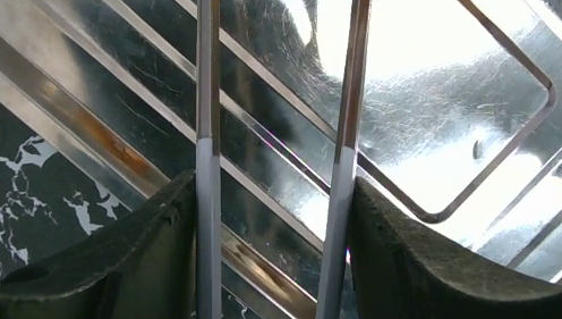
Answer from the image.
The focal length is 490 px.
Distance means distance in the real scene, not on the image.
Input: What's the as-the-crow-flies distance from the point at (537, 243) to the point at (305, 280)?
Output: 11.6 centimeters
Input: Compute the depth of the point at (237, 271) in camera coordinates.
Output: 23.5 centimeters
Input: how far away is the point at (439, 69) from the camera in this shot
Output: 22.5 centimeters
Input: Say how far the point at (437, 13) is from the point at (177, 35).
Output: 11.9 centimeters
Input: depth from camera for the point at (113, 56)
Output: 22.0 centimeters
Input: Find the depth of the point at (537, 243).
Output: 24.4 centimeters
